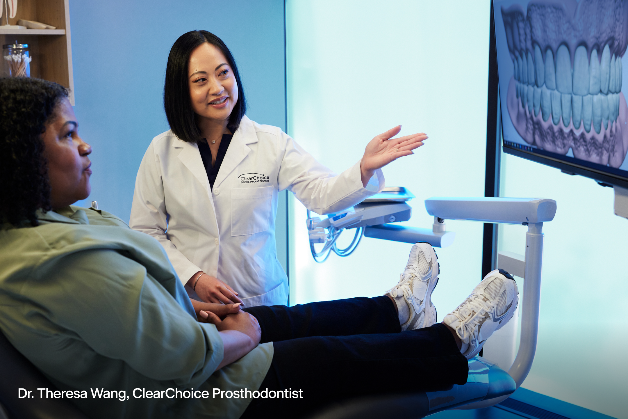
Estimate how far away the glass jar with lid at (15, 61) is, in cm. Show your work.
Edge pixels: (15, 40), (15, 76)
Actual size ~ 13.5 cm
Apparent size = 76 - 40 = 36 px
Focal length ~ 500 px
Distance from the camera = focal length * actual size / apparent size = 500 * 13.5 / 36 = 187.5 cm
